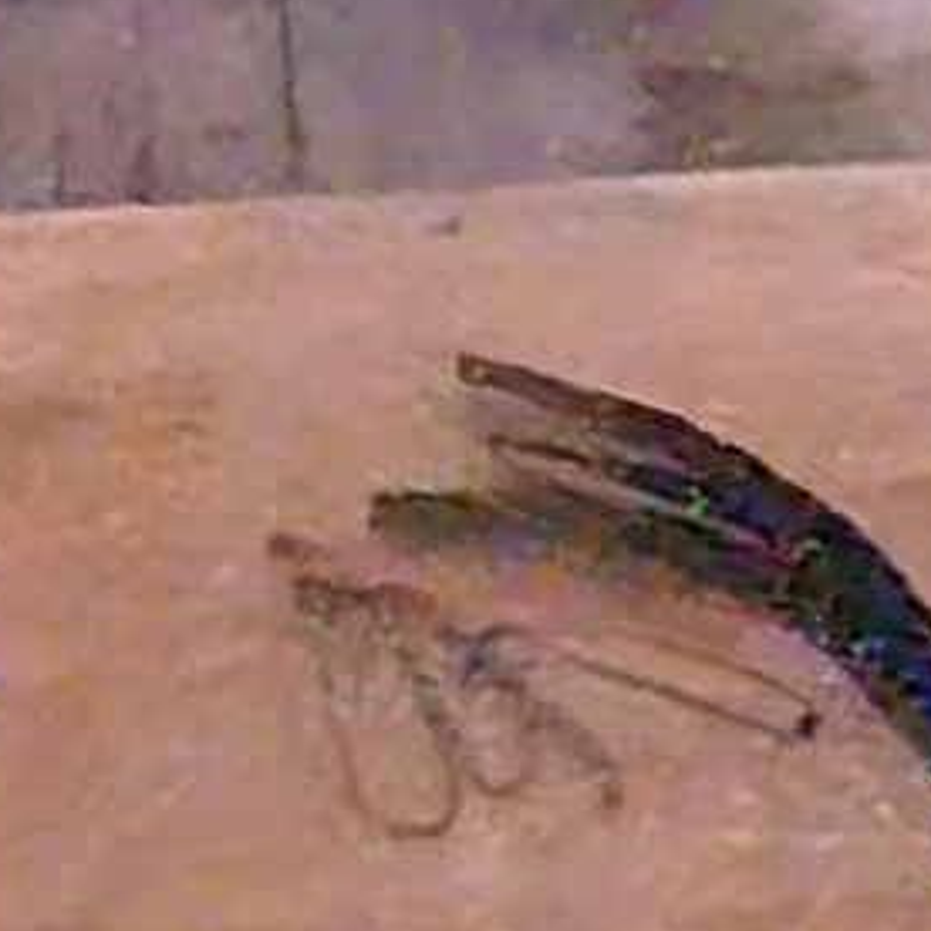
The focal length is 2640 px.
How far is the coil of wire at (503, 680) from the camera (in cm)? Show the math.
Edge pixels: (264, 549), (821, 722)
Real span ≈ 16.4 cm
Span in the image = √((821 - 264)² + (722 - 549)²) = 583 px
Depth = focal length × real span / span in the image = 2640 × 16.4 / 583 = 74.3 cm
